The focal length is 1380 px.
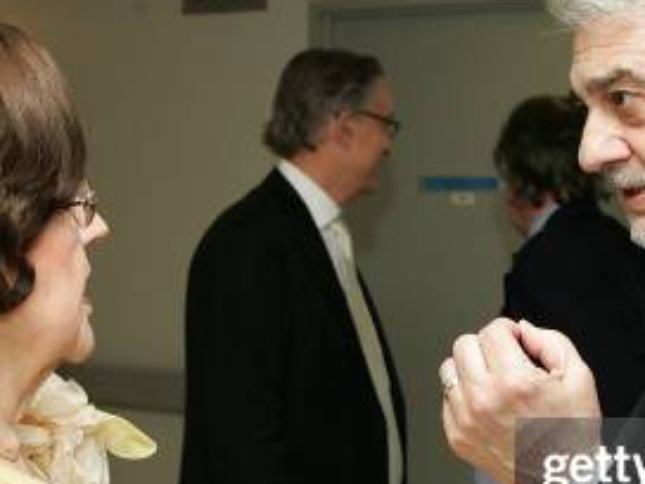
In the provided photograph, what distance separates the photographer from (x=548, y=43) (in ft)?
14.1

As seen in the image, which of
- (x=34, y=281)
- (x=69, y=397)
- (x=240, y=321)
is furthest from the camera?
(x=240, y=321)

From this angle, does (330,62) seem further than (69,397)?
Yes

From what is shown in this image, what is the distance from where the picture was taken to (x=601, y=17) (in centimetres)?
150

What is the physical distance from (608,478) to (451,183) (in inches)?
131

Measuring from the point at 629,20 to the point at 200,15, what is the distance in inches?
147

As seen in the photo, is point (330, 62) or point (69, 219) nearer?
point (69, 219)

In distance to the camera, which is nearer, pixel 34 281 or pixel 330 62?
pixel 34 281

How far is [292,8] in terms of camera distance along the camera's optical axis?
15.8 ft

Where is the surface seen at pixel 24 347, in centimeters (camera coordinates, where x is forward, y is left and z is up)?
(120, 26, -9)

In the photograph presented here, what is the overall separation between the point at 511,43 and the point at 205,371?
6.25ft

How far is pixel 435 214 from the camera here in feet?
15.2

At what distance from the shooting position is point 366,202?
4.78 metres

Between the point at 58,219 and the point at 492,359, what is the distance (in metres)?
0.42

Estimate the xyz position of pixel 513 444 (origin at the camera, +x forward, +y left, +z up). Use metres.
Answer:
(1.31, -0.18, -0.20)

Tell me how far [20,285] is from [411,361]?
3536 mm

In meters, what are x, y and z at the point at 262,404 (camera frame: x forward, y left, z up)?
(2.89, 0.13, -0.34)

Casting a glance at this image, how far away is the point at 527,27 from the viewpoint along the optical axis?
439 centimetres

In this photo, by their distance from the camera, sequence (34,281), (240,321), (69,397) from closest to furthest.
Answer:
(34,281)
(69,397)
(240,321)

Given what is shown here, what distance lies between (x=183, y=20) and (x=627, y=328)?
9.34 ft

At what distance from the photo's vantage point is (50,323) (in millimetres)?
1203

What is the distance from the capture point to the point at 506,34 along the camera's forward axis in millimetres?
4441

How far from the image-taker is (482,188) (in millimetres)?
4516
